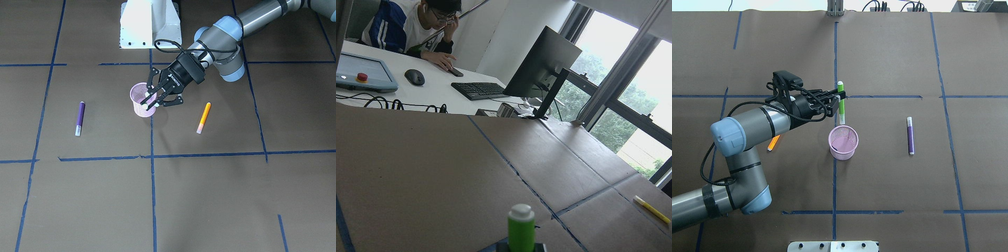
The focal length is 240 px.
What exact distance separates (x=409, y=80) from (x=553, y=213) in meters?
0.79

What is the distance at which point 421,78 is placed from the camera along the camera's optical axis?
3.430 ft

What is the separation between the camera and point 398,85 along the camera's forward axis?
937 millimetres

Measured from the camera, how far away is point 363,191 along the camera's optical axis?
0.37 meters

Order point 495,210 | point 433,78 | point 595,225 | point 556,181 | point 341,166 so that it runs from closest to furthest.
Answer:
1. point 341,166
2. point 495,210
3. point 595,225
4. point 556,181
5. point 433,78

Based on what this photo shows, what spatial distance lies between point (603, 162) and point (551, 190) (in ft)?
1.64

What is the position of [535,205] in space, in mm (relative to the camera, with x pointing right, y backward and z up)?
(72, -555, -178)

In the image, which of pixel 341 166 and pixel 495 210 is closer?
pixel 341 166

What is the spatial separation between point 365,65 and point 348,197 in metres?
0.68

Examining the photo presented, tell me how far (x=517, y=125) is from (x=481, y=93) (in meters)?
0.42

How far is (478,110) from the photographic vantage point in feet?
3.13

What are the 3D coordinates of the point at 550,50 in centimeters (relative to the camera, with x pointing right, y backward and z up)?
(19.8, -104.9, 33.0)

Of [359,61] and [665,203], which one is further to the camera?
[665,203]

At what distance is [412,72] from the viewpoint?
103.2cm

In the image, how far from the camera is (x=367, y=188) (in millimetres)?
379

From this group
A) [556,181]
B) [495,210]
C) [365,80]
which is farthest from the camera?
[365,80]

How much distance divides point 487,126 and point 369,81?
16.27 inches

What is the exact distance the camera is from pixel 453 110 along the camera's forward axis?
0.98 metres

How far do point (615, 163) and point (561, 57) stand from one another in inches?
21.67

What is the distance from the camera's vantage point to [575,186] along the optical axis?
73.1cm

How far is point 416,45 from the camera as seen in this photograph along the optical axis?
1.33 meters

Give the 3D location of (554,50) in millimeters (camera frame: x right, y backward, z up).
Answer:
(219, -1074, 335)

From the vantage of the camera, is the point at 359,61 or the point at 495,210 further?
the point at 359,61
